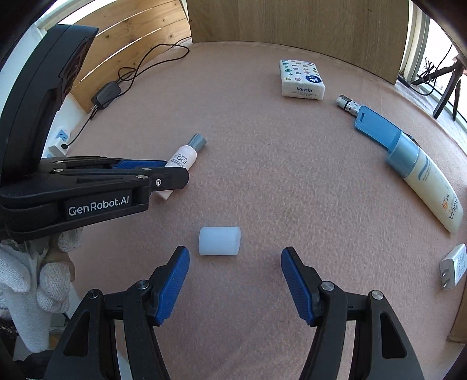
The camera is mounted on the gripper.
### Sanity check: how long is the small white cylinder at (216, 240) really? Roughly is fine. Reply in plain English.
close to 31 millimeters

### From this photo, how wide is the small white cylinder at (216, 240)? Roughly is fine. Reply in plain English.
I'd put it at 21 millimeters.

### distance the small white cylinder at (216, 240) and the white bottle at (185, 156)
Roughly is fine. Reply in plain English.
It's about 84 millimeters.

### So how far away from us is the white bottle at (185, 156) in this picture? Roughly is fine. Reply in plain English.
The white bottle at (185, 156) sits about 160 millimeters away.

